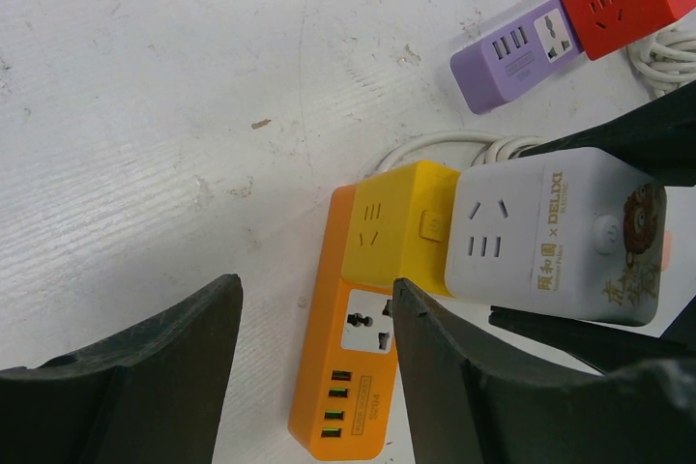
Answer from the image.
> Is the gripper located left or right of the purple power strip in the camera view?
Left.
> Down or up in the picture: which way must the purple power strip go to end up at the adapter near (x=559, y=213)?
Down.
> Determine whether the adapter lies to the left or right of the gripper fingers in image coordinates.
Right.
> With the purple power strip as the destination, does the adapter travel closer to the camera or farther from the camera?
Farther.
